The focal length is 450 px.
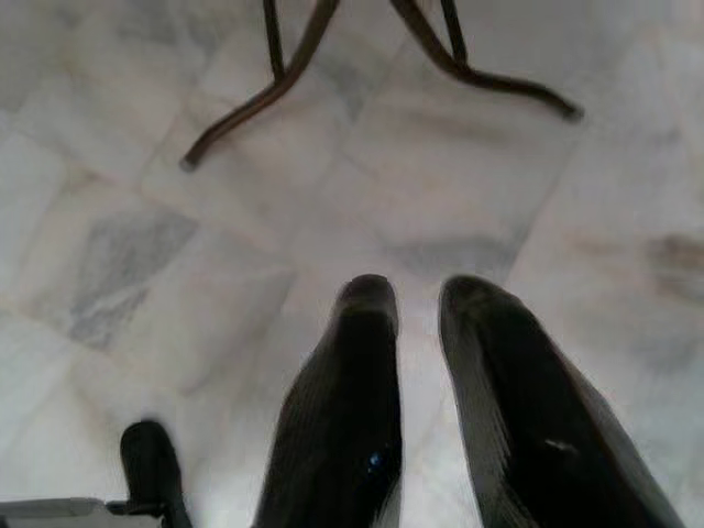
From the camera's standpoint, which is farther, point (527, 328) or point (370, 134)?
point (370, 134)

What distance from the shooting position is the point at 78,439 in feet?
2.15

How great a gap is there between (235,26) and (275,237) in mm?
437

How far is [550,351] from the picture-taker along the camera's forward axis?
0.07 m

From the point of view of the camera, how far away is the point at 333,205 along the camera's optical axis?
71.4 centimetres

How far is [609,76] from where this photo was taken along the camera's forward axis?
2.612 feet

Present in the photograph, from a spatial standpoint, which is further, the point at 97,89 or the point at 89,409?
the point at 97,89

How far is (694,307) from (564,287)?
7.39 inches

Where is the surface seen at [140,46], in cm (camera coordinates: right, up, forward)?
(-41.3, 40.9, 84.9)

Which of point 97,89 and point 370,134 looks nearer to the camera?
point 370,134

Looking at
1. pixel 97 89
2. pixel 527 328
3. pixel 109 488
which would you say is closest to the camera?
pixel 527 328

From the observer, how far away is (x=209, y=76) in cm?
81.8

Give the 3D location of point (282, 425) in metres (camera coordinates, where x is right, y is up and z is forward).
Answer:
(-0.011, -0.024, 0.065)

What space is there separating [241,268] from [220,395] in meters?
0.19

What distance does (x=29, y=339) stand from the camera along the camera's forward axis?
69.6 centimetres

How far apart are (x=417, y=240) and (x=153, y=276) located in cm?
42.4

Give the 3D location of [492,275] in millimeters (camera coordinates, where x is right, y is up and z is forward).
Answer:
(211, -26, 674)

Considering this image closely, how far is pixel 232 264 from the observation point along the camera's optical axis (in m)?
0.70

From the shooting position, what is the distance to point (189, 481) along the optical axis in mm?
628

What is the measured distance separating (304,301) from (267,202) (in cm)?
17.5

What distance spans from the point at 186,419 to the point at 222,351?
110 mm

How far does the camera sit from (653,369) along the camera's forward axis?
2.087 ft

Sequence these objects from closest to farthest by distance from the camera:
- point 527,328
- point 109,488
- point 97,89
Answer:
point 527,328
point 109,488
point 97,89
